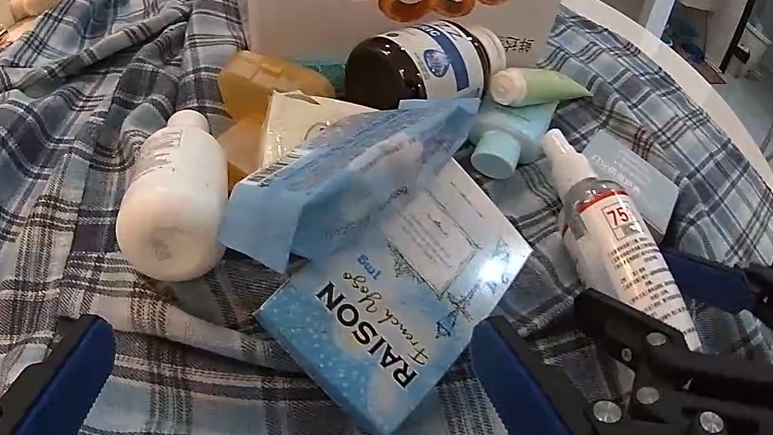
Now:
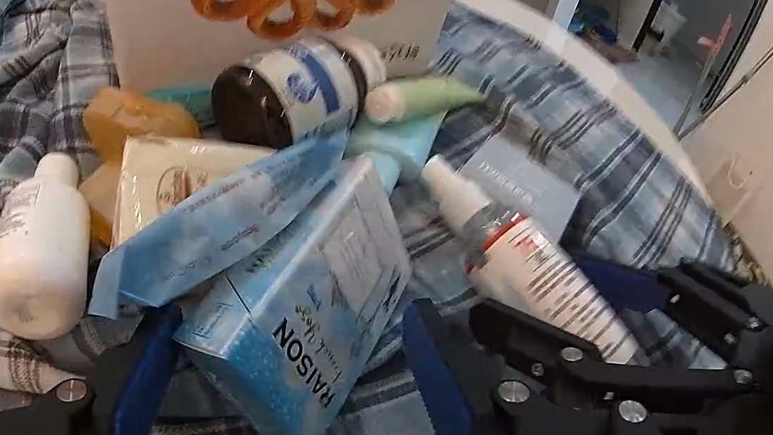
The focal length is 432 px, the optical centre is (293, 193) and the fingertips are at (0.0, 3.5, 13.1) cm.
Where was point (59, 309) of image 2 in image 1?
[201, 249]
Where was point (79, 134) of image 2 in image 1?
[210, 95]
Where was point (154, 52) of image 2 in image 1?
[287, 25]
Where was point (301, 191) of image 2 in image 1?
[437, 156]
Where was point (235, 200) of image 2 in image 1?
[393, 163]
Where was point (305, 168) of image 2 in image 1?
[443, 134]
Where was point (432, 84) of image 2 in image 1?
[547, 75]
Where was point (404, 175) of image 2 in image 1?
[524, 155]
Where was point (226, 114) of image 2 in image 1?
[360, 85]
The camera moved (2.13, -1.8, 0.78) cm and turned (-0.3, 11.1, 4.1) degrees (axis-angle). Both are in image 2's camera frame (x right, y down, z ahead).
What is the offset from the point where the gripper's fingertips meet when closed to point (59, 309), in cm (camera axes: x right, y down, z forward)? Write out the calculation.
In image 1: (201, 249)
Lens distortion: too large to triangulate
Depth by eye ~ 12.3 cm
Right of the camera ~ -7.7 cm
Down from the camera ~ 3.8 cm
Offset = (right, down, depth) - fingertips = (-7.7, 3.8, 12.3) - (0.0, 3.5, 13.1) = (-7.7, 0.3, -0.8) cm
Is that point where the fingertips would close? no
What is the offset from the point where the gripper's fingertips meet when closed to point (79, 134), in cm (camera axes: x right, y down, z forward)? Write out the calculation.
In image 1: (210, 95)
Lens distortion: too large to triangulate
Depth by eye ~ 20.7 cm
Right of the camera ~ -11.3 cm
Down from the camera ~ -3.1 cm
Offset = (right, down, depth) - fingertips = (-11.3, -3.1, 20.7) - (0.0, 3.5, 13.1) = (-11.3, -6.6, 7.6) cm
Is that point where the fingertips would close? no
